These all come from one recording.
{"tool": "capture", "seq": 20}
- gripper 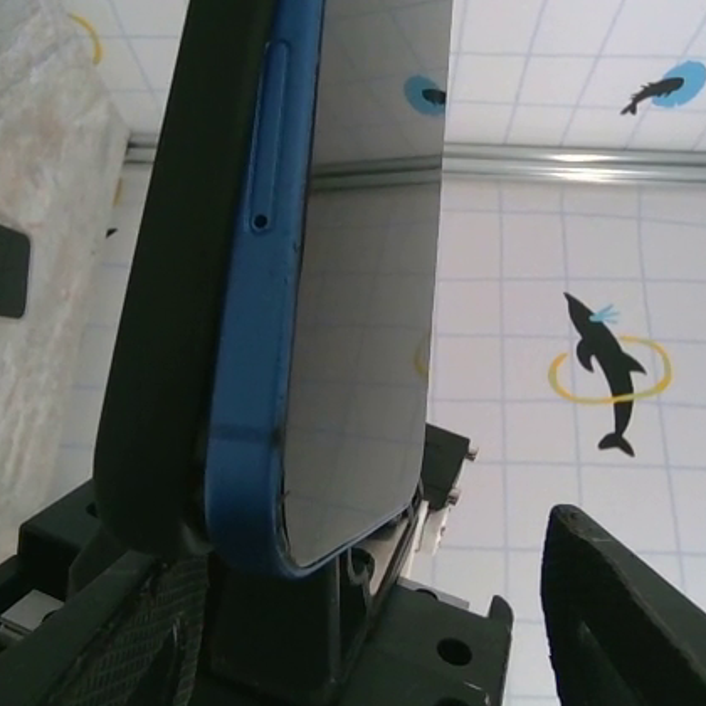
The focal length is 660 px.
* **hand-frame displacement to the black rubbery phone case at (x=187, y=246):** 1.8 cm to the left, 5.0 cm up, 1.1 cm back
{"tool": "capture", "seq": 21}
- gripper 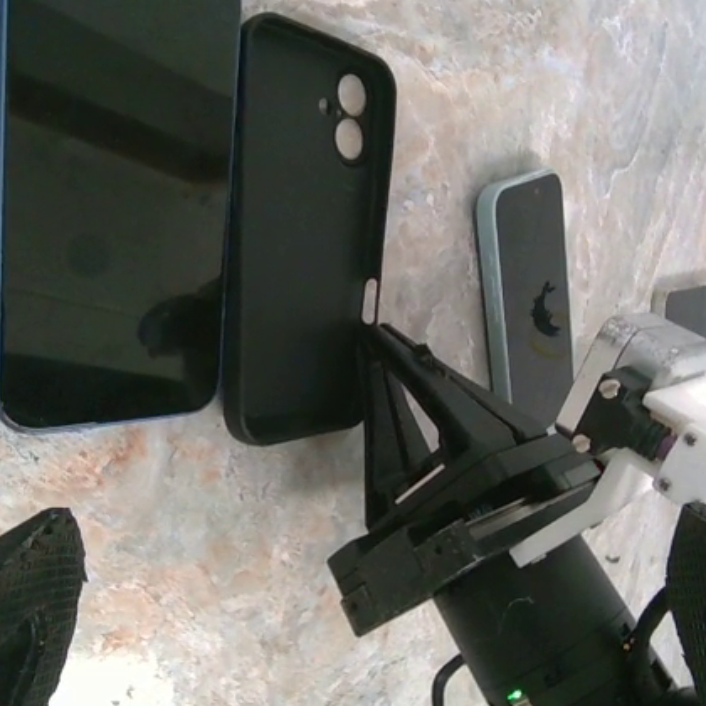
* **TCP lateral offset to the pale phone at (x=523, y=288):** 8.1 cm to the right
